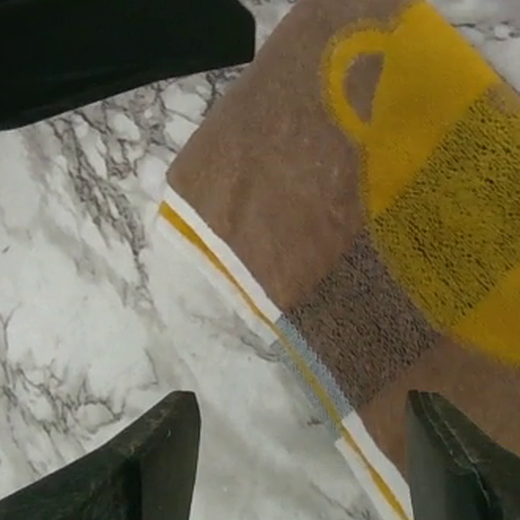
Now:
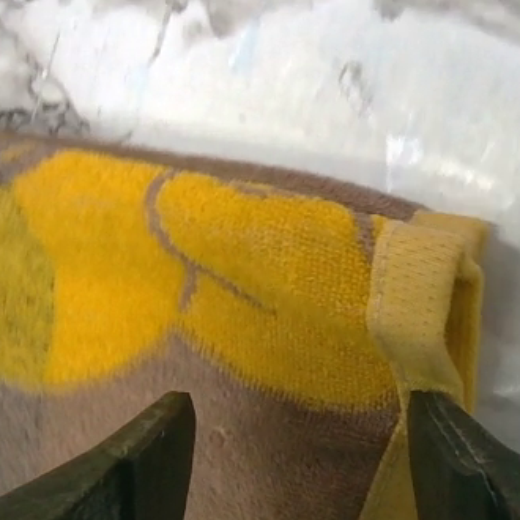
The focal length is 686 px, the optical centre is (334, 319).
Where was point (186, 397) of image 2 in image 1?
moved
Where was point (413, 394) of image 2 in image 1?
moved
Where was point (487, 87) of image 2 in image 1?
out of view
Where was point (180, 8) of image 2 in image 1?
out of view
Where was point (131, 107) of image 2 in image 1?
out of view
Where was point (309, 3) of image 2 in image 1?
out of view
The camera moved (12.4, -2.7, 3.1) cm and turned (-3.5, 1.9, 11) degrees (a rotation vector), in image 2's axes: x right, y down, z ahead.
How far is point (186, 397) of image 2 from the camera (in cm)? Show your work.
In image 1: it moved, so can't triangulate
Depth ≈ 14.2 cm
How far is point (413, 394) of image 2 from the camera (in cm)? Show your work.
In image 1: it moved, so can't triangulate
Depth ≈ 14.4 cm
